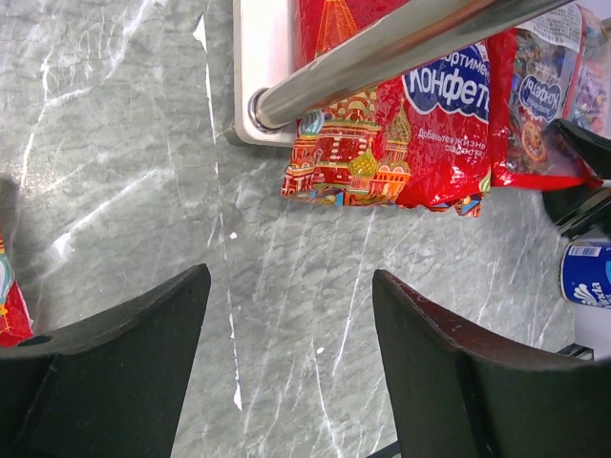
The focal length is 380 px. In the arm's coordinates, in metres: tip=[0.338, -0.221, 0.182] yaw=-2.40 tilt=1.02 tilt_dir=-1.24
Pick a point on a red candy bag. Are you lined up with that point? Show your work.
Red candy bag: at (402, 143)
Going straight down, the gripper lands at: (182, 255)
Offset right in the picture ≈ 0.119 m
Offset up in the picture ≈ 0.081 m
Picture right, in the arm's axes = (cos(yaw), sin(yaw)) = (cos(-2.40), sin(-2.40)) = (-0.737, -0.675)
Picture up, in the arm's axes = (-sin(yaw), cos(yaw)) = (0.675, -0.737)
Move = offset right · picture right + offset up · picture up = 0.119 · (-0.737, -0.675) + 0.081 · (0.675, -0.737) = (-0.033, -0.140) m
Goal = tip + move = (0.338, -0.221) + (-0.033, -0.140) = (0.305, -0.361) m
Distance to move = √((-0.033)² + (-0.140)²) = 0.144 m
Lined up (within 0.02 m)? 0.144 ≥ 0.02, so no
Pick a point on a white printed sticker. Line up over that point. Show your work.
White printed sticker: at (558, 26)
Going straight down, the gripper lands at: (182, 255)
Offset right in the picture ≈ 0.295 m
Offset up in the picture ≈ 0.208 m
Picture right, in the arm's axes = (cos(yaw), sin(yaw)) = (cos(-2.40), sin(-2.40)) = (-0.737, -0.675)
Picture up, in the arm's axes = (-sin(yaw), cos(yaw)) = (0.675, -0.737)
Move = offset right · picture right + offset up · picture up = 0.295 · (-0.737, -0.675) + 0.208 · (0.675, -0.737) = (-0.077, -0.352) m
Goal = tip + move = (0.338, -0.221) + (-0.077, -0.352) = (0.261, -0.573) m
Distance to move = √((-0.077)² + (-0.352)²) = 0.360 m
Lined up to begin with (within 0.02 m)? 0.360 ≥ 0.02, so no
